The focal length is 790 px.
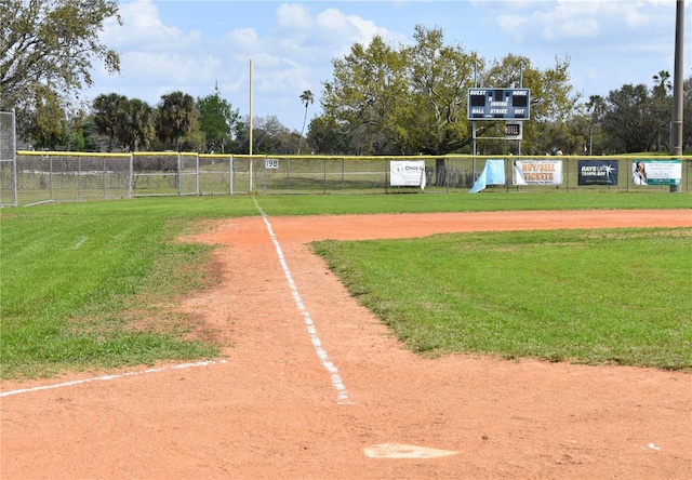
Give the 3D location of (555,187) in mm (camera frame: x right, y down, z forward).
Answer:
(12669, -3176, 47594)

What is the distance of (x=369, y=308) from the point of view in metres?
10.9

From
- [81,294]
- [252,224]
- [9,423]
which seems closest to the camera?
[9,423]

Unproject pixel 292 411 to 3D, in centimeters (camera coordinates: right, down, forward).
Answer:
(-43, 139, 636)

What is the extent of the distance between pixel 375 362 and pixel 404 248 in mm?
9663

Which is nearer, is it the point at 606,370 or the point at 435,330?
the point at 606,370

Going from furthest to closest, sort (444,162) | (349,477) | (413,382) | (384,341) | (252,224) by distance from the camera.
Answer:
(444,162)
(252,224)
(384,341)
(413,382)
(349,477)

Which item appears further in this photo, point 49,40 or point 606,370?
point 49,40

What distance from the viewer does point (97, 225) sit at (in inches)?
901

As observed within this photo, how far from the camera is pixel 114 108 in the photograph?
72562mm

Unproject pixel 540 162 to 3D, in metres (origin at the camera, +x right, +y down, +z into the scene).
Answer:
(11.47, -4.57, 46.47)

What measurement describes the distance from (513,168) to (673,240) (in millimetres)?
28567

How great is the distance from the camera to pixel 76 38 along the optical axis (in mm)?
44844

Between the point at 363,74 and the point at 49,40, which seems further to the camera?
the point at 363,74

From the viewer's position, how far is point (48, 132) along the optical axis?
1842 inches

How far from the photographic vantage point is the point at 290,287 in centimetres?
1268

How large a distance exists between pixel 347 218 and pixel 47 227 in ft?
31.7

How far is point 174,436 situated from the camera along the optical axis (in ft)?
19.0

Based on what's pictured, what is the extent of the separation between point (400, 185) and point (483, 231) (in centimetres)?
2531

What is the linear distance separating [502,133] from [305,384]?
55.0 metres

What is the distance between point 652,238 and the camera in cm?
1853

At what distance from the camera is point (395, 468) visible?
5.10m

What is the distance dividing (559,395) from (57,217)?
2203 centimetres
